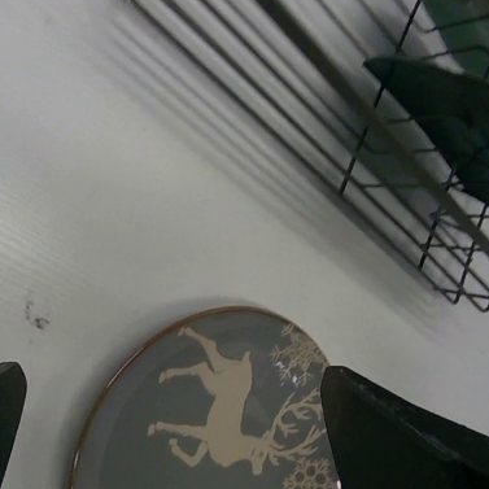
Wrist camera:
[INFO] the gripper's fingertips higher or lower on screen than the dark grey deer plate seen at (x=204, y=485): higher
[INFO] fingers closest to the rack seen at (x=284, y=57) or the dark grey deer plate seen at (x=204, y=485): the dark grey deer plate
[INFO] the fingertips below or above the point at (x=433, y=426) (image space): above
